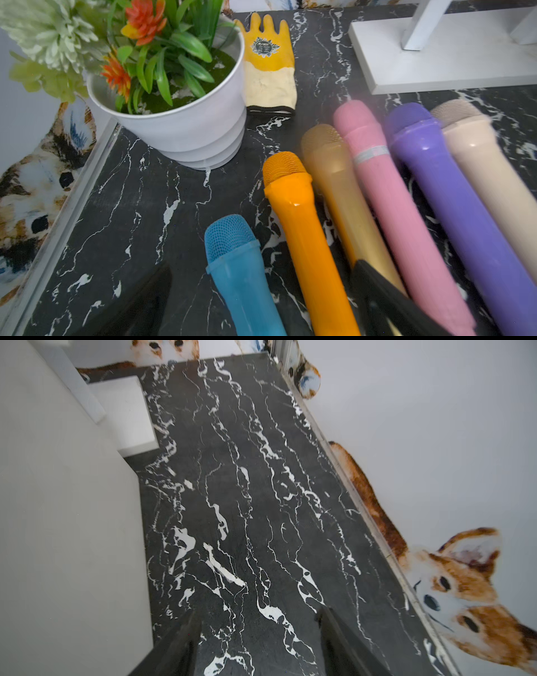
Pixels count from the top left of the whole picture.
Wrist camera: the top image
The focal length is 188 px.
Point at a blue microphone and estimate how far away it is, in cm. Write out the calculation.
Location: (240, 276)
Edge pixels: (217, 288), (264, 273)
Size in the image = √((264 - 217)² + (288 - 273)²) = 49 px
Actual size ≈ 3.9 cm
Distance = focal length × actual size / size in the image = 188 × 3.9 / 49 = 15.0 cm
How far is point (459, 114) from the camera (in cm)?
19.8
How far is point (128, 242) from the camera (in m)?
0.203
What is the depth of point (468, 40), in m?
0.289
